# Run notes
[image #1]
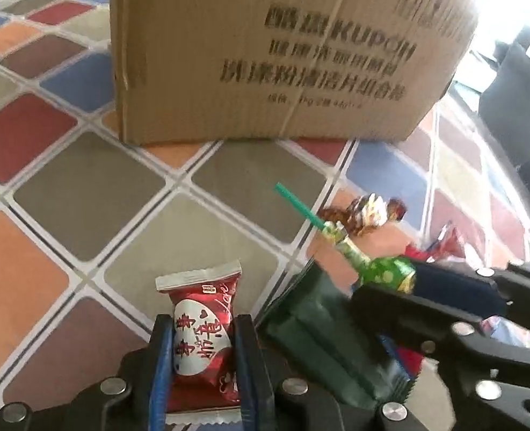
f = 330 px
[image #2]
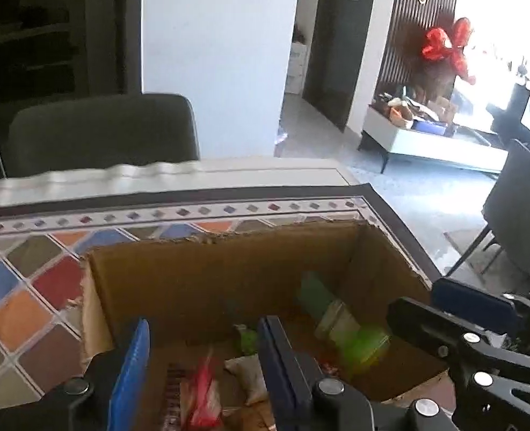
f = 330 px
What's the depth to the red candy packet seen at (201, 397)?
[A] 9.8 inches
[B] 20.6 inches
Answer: A
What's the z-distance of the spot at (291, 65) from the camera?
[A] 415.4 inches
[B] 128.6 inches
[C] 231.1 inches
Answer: B
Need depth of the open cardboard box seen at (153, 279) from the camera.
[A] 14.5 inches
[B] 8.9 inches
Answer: B
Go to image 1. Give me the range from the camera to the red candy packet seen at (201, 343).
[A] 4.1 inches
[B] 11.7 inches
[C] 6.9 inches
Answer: A
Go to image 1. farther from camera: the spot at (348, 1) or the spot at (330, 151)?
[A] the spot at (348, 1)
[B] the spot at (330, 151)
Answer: B
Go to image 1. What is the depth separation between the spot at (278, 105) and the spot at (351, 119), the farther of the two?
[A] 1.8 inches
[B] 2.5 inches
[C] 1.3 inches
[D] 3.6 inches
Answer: C
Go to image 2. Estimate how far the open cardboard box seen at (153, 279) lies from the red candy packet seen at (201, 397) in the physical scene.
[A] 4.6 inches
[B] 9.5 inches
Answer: A
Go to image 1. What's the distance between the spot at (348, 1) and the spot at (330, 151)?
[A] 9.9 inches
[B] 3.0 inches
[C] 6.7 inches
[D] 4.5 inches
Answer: D
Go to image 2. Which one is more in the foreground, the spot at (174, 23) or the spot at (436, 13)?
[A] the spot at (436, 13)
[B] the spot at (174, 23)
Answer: B
